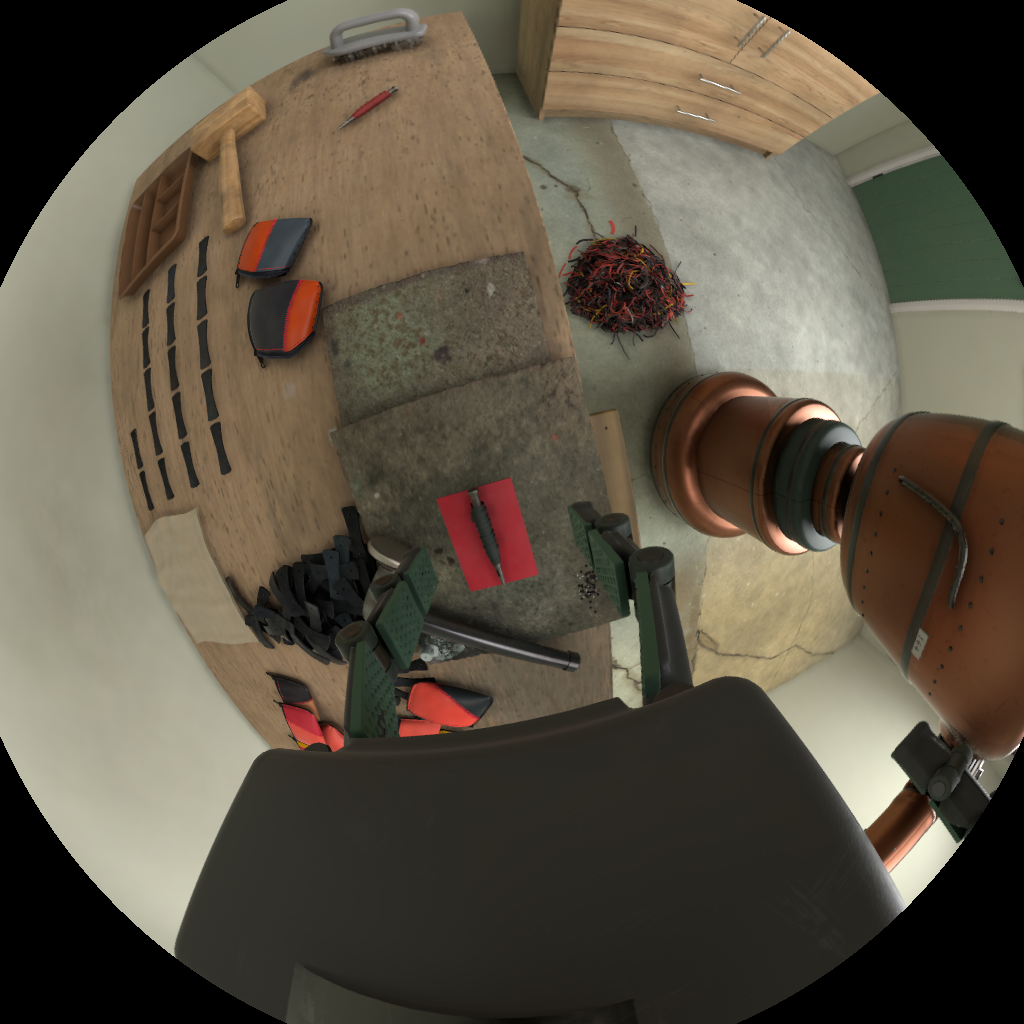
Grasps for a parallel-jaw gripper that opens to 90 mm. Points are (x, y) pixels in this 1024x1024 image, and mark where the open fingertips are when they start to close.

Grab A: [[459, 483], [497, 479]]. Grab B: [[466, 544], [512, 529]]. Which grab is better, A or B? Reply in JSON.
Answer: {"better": "B", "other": "slips"}

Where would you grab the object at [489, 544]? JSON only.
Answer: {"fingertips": [[469, 541], [507, 532]]}

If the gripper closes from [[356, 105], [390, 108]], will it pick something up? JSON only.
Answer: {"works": true}

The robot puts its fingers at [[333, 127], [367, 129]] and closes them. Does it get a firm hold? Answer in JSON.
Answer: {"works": false, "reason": "slips"}

